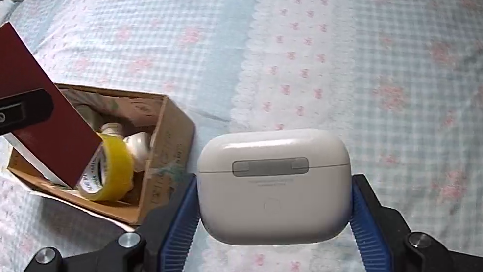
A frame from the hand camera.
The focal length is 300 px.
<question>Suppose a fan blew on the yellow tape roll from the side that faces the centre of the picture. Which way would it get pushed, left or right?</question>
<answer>left</answer>
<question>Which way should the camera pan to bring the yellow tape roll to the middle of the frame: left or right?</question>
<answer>left</answer>
